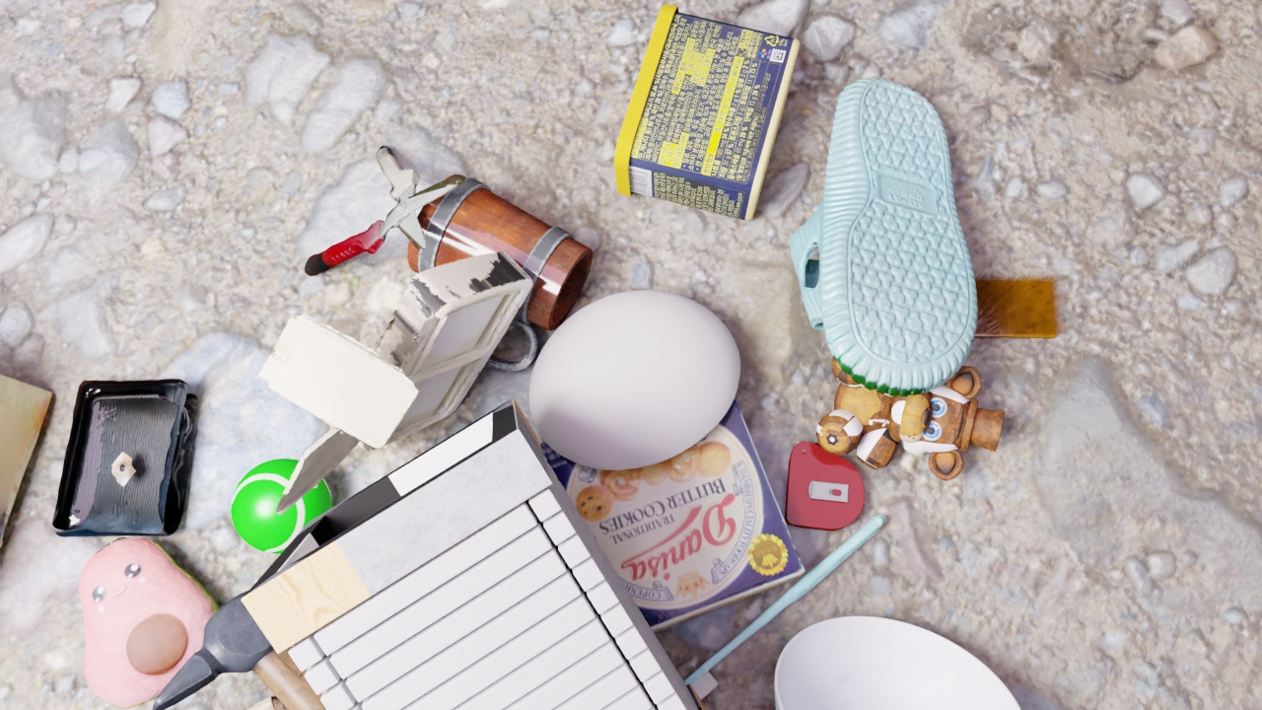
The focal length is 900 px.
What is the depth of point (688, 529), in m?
0.59
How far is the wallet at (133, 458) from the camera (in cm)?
66.3
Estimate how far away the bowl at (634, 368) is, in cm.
61.2
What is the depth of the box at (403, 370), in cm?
56.3
